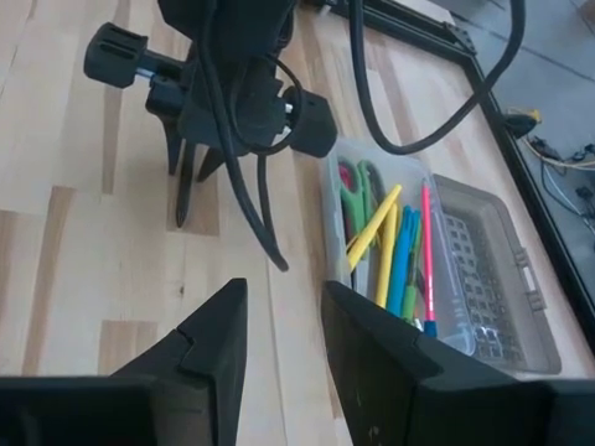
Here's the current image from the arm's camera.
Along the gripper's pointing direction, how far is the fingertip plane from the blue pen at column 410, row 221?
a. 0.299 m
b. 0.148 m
a
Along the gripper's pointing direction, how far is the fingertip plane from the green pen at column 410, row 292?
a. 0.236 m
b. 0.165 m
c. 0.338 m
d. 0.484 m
a
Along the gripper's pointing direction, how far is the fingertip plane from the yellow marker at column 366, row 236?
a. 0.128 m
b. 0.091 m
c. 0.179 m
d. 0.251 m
d
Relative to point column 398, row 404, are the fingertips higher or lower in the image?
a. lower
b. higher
b
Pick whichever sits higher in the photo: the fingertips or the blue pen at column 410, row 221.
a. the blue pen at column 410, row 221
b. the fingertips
a
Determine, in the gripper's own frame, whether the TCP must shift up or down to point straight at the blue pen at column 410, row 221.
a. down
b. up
a
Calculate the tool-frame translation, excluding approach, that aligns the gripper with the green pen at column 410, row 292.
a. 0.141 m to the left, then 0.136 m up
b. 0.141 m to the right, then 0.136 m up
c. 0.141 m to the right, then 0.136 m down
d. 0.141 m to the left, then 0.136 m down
c
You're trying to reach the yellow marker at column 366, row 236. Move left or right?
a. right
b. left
a
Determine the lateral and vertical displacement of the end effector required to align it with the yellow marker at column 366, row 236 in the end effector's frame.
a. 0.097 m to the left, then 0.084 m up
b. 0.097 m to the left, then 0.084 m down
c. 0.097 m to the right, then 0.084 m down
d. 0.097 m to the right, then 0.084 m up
c
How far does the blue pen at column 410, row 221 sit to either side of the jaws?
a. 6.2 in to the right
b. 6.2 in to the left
a
